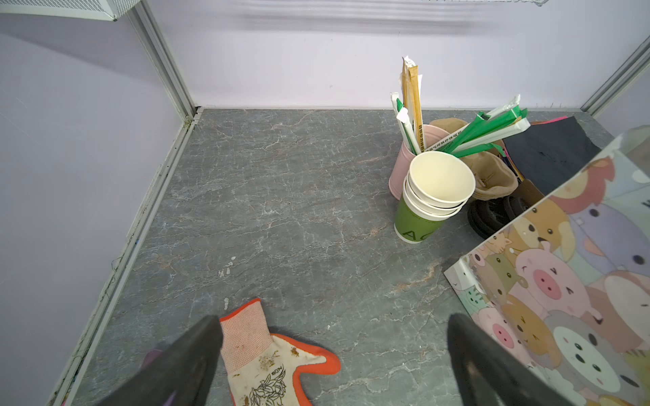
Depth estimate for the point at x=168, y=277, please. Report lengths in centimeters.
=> 37.2 centimeters
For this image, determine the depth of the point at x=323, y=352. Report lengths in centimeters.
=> 30.9 centimeters
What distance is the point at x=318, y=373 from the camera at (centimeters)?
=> 29.7 centimeters
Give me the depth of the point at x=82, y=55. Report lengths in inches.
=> 14.7 inches
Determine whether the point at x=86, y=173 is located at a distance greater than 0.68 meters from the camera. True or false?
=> False
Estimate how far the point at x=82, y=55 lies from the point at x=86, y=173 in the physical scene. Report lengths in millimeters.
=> 180 millimeters
